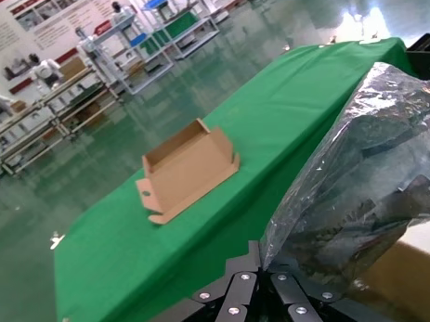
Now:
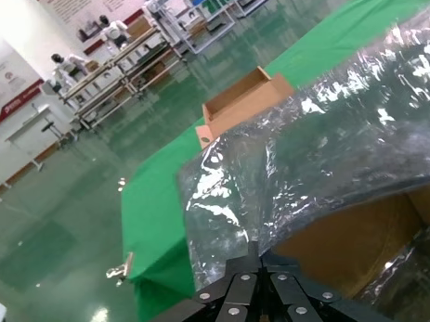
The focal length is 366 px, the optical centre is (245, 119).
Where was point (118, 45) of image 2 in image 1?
[49, 85]
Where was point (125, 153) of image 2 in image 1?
[54, 200]
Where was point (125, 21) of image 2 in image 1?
[58, 60]
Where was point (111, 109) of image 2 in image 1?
[39, 152]
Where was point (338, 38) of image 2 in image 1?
[272, 93]
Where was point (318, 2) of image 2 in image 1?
[254, 46]
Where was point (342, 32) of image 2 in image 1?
[275, 87]
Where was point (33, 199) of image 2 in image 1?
out of view
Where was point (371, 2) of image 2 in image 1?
[300, 60]
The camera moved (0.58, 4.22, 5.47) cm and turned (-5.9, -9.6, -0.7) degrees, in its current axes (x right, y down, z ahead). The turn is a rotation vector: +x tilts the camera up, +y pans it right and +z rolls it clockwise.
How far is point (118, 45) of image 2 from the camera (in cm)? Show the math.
In image 1: (49, 85)
Lens distortion: small
Without the rotation = (49, 85) rotated by (5.9, 9.6, 0.7) degrees = (120, 48)
Shift in y = 48 - 45 = 3 px, too small to triangulate
Depth: about 694.4 cm
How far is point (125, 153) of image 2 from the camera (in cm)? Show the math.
In image 1: (54, 200)
Lens distortion: small
Without the rotation = (54, 200) rotated by (5.9, 9.6, 0.7) degrees = (128, 155)
Shift in x = 128 - 125 = 3 px, too small to triangulate
Depth: about 451.1 cm
